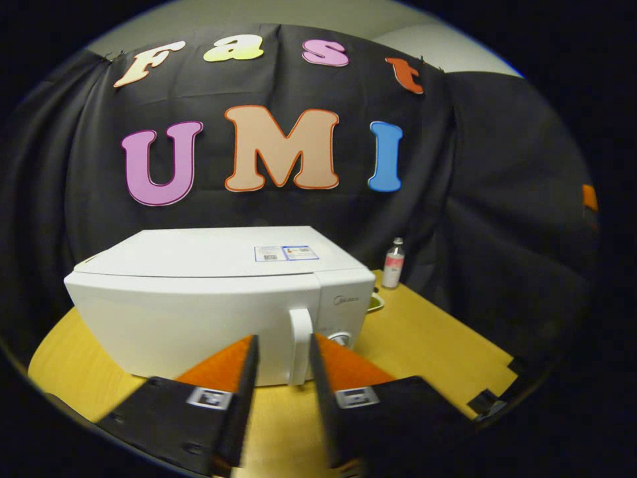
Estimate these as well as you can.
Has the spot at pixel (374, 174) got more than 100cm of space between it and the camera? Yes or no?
no

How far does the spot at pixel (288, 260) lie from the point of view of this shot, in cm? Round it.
approximately 25cm

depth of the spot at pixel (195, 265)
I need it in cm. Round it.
approximately 21cm

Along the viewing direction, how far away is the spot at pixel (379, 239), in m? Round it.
approximately 0.75m

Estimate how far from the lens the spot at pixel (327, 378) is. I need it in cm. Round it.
approximately 9cm

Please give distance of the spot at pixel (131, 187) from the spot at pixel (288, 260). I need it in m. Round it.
approximately 0.61m

